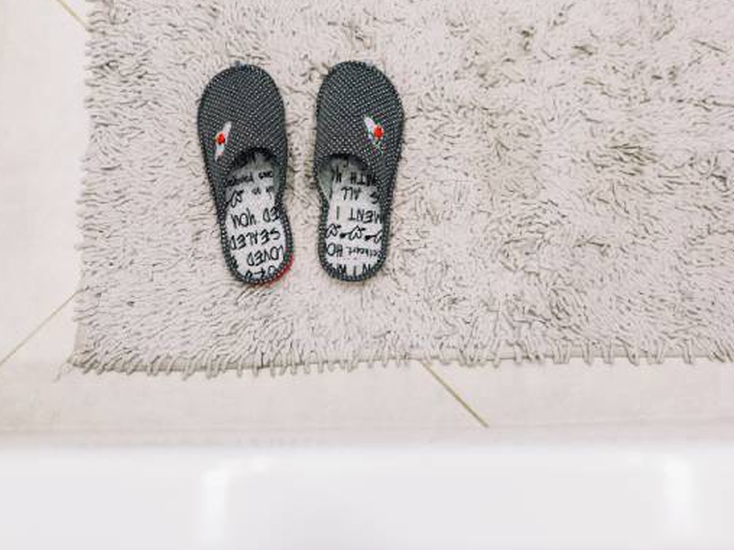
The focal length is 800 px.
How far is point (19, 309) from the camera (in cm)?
90.3
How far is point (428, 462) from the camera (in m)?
0.534
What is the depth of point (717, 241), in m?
0.923
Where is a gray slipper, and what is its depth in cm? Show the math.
Position in the image: (356, 168)
Edges: (353, 280), (361, 64)
Apparent size = sqrt((361 - 353)^2 + (280 - 64)^2) = 216 px
Real size ≈ 24.6 cm
Depth = focal length * real size / apparent size = 800 * 24.6 / 216 = 91.1 cm
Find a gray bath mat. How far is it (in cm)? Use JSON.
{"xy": [500, 143], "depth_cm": 92.5}
